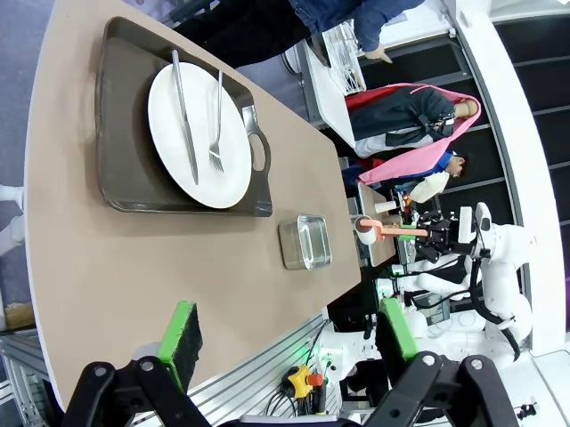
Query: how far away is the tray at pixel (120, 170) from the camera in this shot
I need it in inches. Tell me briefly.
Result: The camera sees the tray at pixel (120, 170) at a depth of 14.4 in.
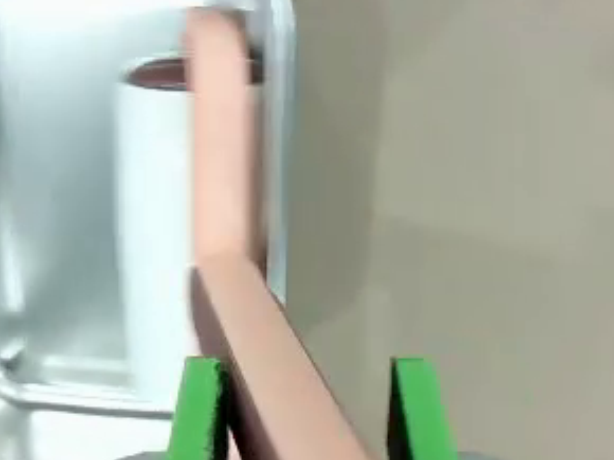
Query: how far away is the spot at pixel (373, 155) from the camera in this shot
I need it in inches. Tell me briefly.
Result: The camera sees the spot at pixel (373, 155) at a depth of 9.7 in.
